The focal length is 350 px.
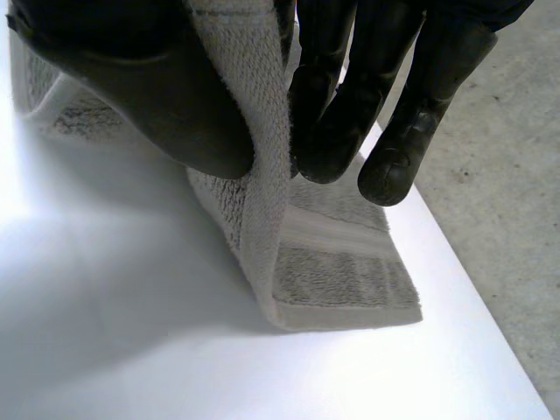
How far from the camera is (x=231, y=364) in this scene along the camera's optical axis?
19.3cm

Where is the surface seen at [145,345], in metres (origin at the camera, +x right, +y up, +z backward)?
(-0.065, -0.068, -0.169)

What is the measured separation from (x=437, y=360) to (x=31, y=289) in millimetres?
357

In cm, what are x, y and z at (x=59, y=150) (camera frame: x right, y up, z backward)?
(-12.0, 3.1, -18.9)

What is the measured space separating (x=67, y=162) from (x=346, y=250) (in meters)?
0.241

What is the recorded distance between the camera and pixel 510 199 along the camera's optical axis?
50.9 centimetres

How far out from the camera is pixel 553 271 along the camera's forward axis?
485mm

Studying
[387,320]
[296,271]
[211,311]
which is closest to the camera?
[211,311]

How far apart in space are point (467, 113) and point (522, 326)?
1.101ft

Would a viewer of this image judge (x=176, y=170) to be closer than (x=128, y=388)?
No

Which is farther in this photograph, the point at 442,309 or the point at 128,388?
the point at 442,309

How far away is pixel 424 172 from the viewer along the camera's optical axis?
584 millimetres

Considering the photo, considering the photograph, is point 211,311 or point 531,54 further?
point 531,54

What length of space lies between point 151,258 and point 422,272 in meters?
0.353

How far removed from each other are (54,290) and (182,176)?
0.357 feet

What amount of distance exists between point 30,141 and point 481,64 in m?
0.582

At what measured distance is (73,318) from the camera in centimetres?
15.5

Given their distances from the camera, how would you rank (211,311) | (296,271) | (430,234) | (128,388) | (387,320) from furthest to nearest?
(430,234) > (387,320) > (296,271) > (211,311) > (128,388)

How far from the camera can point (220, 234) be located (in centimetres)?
23.7

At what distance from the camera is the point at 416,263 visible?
1.435 ft

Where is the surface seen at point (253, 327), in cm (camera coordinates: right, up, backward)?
(-1.5, -7.5, -21.5)

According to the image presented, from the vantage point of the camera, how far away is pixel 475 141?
20.89 inches

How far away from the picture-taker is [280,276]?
25.5 cm
